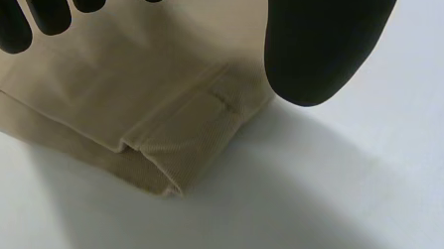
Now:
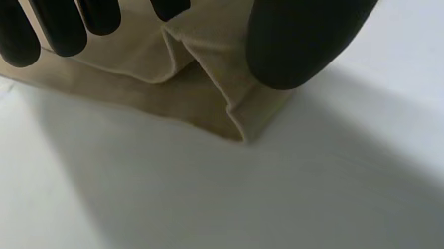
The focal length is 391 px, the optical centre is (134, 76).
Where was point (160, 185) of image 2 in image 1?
[81, 224]
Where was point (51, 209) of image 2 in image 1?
out of view
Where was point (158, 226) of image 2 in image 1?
out of view
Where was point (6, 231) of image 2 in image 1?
out of view
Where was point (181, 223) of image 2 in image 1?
out of view
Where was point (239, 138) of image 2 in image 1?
[151, 186]
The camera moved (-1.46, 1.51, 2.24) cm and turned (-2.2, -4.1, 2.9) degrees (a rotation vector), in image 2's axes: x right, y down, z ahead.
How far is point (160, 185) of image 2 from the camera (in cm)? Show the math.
Match in image 1: (81, 224)
Lens distortion: small
Corrected for the turn = (81, 224) rotated by (2.2, 4.1, -2.9) degrees = (117, 208)
Disparity in x = 117 - 160 = -43 px
Pixels from centre = 117 - 134 = -17 px
Depth = (focal length * move right - pixels from centre * move ahead) / disparity = (391 * (-1.46) - (-17) * 2.24) / (-43) = (-570.86 - (-38.08)) / (-43) = -532.78 / (-43) = 12.4 cm
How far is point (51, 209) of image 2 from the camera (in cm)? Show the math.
Match in image 1: out of view, so can't triangulate
Depth by eye ~ 13.7 cm
